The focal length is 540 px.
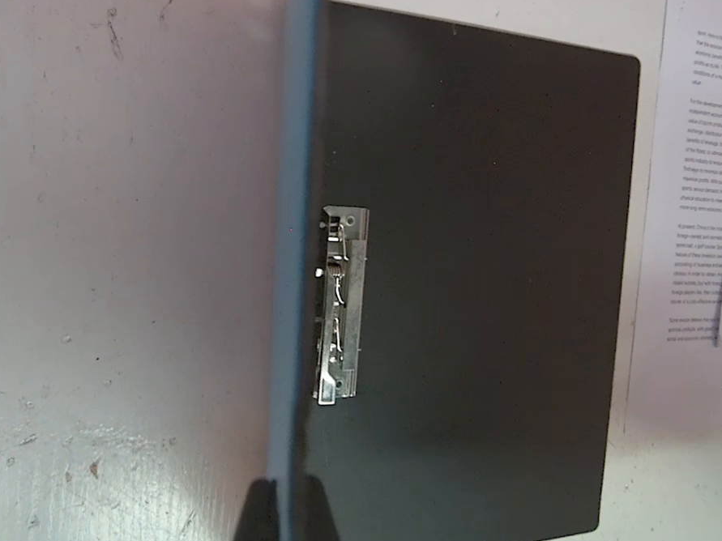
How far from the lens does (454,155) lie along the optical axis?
0.334 metres

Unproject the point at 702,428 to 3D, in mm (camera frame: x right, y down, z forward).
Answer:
(250, 107, 476)

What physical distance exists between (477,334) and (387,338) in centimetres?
6.4

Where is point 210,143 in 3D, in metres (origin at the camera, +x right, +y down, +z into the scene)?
(-0.077, -0.060, 0.263)

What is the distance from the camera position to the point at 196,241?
268 millimetres

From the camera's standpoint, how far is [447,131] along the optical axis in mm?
330

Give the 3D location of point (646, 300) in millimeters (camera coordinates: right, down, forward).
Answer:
(195, 16, 429)

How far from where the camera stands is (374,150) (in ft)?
1.012

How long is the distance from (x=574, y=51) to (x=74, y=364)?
0.345 meters

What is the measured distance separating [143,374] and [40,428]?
0.052 m

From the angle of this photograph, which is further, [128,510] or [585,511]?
[585,511]

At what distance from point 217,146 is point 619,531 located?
0.387 meters

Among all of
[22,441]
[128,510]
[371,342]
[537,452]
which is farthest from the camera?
[537,452]

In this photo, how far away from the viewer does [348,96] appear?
296 millimetres

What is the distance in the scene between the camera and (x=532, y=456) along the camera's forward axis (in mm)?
398

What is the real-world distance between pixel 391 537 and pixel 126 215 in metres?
0.239

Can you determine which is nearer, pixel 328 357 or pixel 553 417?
pixel 328 357

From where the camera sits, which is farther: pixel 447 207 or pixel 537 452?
pixel 537 452

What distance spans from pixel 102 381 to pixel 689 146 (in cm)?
42.0

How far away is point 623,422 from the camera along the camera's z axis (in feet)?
1.425

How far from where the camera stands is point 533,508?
0.405 m

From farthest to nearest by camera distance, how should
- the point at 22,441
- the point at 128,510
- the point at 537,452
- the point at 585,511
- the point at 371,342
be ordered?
1. the point at 585,511
2. the point at 537,452
3. the point at 371,342
4. the point at 128,510
5. the point at 22,441

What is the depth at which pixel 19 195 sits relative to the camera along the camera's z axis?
22.5 cm
